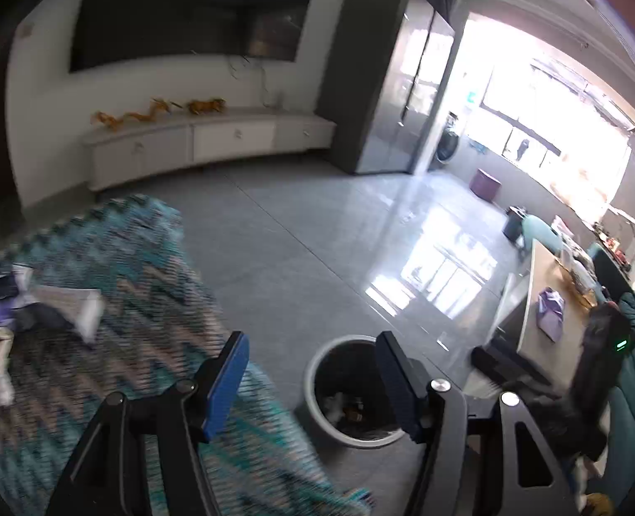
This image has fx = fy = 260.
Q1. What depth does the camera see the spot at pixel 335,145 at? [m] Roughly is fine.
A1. Approx. 2.02 metres.

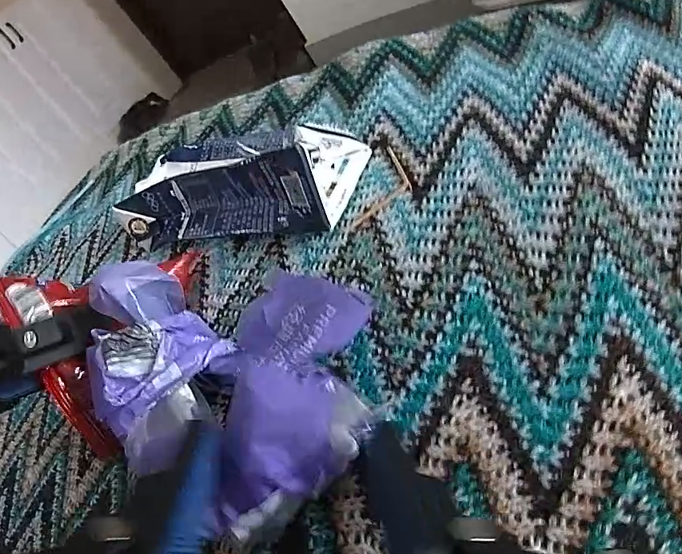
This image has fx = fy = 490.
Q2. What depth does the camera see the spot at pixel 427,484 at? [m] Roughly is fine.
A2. Approx. 0.09 metres.

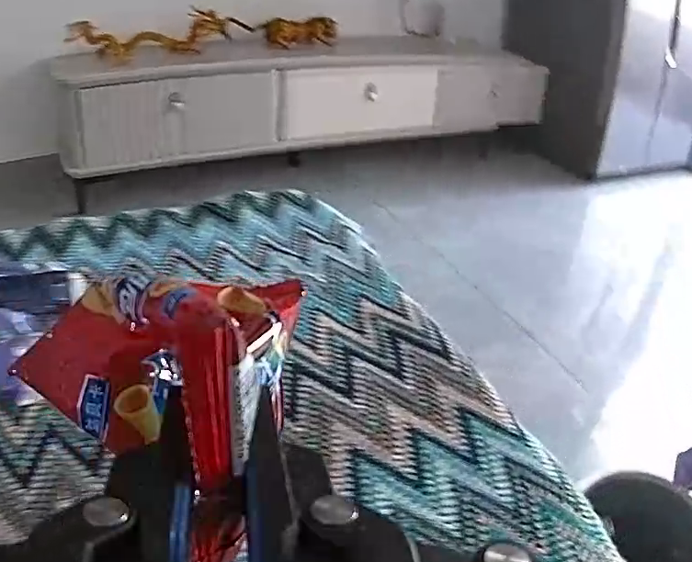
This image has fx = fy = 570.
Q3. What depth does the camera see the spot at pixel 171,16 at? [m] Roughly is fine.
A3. Approx. 1.56 metres.

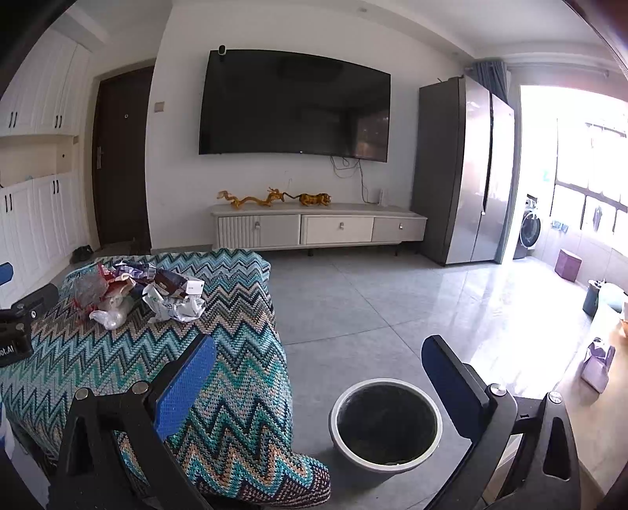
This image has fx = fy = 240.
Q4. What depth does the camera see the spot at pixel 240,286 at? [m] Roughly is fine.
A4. Approx. 0.49 metres.

